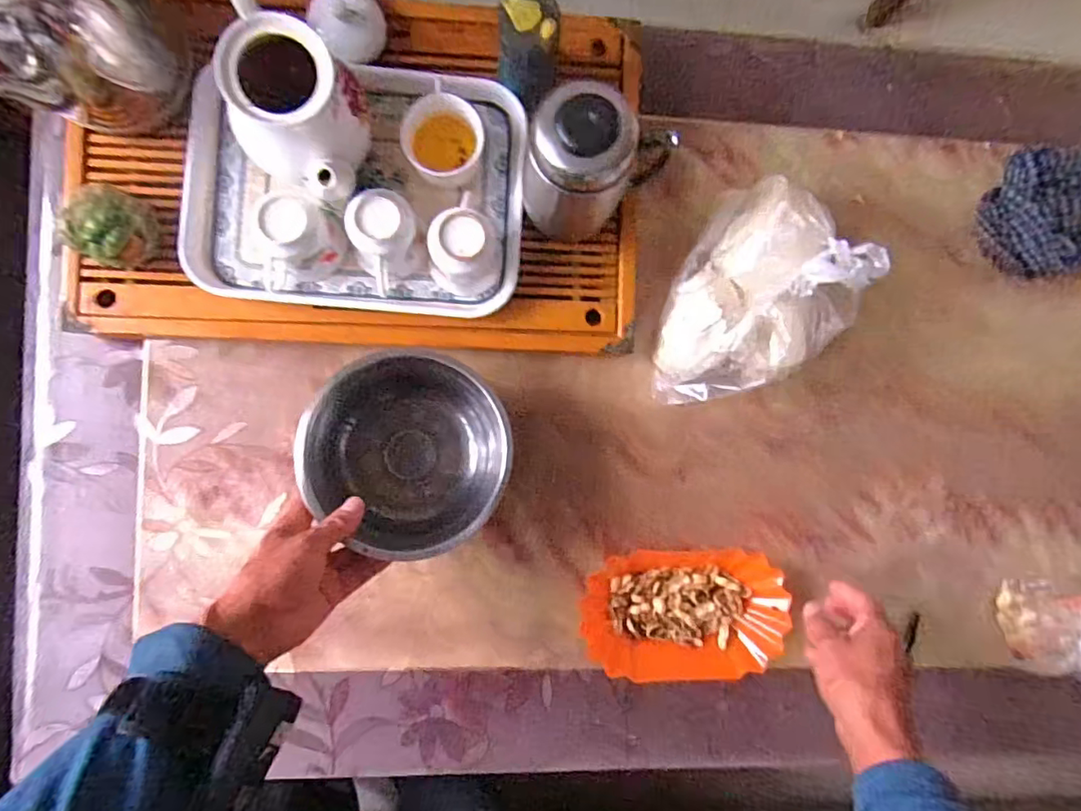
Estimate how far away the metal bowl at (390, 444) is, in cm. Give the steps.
Opposite edges: (292, 456), (513, 456)
Physical span ≈ 21.0 cm
Apparent span = 513 - 292 = 221 px
Focal length ≈ 560 px
Distance from the camera = focal length * physical span / apparent span = 560 * 21.0 / 221 = 53.2 cm
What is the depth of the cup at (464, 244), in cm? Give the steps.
Opposite edges: (464, 202), (464, 298)
Physical span ≈ 9.0 cm
Apparent span = 298 - 202 = 96 px
Distance from the camera = focal length * physical span / apparent span = 560 * 9.0 / 96 = 52.5 cm
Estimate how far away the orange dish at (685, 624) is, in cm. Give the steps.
Opposite edges: (580, 618), (790, 614)
Physical span ≈ 22.4 cm
Apparent span = sqrt((790 - 580)^2 + (618 - 614)^2) = 210 px
Distance from the camera = focal length * physical span / apparent span = 560 * 22.4 / 210 = 59.7 cm
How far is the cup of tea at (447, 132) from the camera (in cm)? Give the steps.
Opposite edges: (406, 111), (477, 173)
Physical span ≈ 8.9 cm
Apparent span = sqrt((477 - 406)^2 + (173 - 111)^2) = 94 px
Distance from the camera = focal length * physical span / apparent span = 560 * 8.9 / 94 = 53.0 cm
